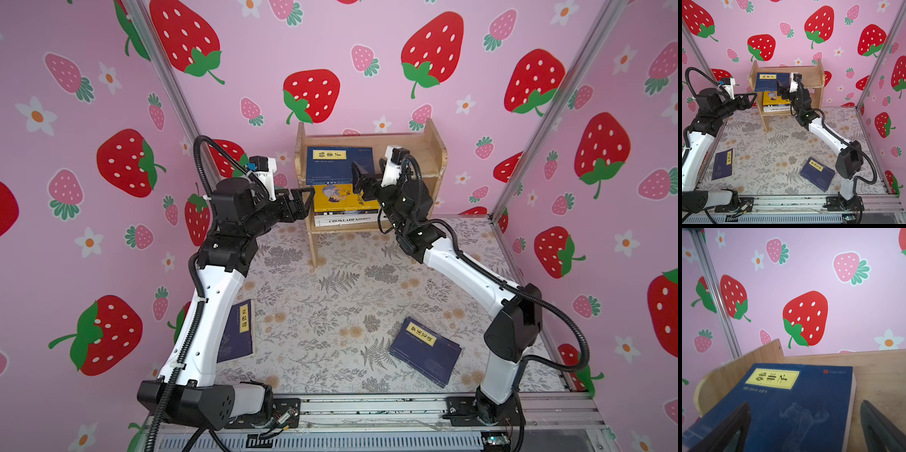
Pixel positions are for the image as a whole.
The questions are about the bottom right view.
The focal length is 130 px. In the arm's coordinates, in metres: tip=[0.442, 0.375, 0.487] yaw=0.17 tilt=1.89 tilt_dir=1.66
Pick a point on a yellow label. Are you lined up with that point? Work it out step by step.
Yellow label: pixel (773, 378)
Going straight down, the gripper lands at: (813, 446)
Gap right in the image ≈ -0.050 m
Gap up in the image ≈ 0.094 m
Image right, in the arm's axes = (cos(yaw), sin(yaw)) = (cos(0.17), sin(0.17)) = (0.986, 0.169)
Image up, in the arm's axes = (-sin(yaw), cos(yaw)) = (-0.169, 0.986)
Move = gap right × image right + gap up × image up = -0.050 × (0.986, 0.169) + 0.094 × (-0.169, 0.986) = (-0.065, 0.084) m
New position = tip + move = (0.442, 0.375) + (-0.065, 0.084) = (0.377, 0.459) m
Distance to move = √((-0.065)² + 0.084²) = 0.106 m
Lined up (within 0.02 m)? 0.106 ≥ 0.02, so no
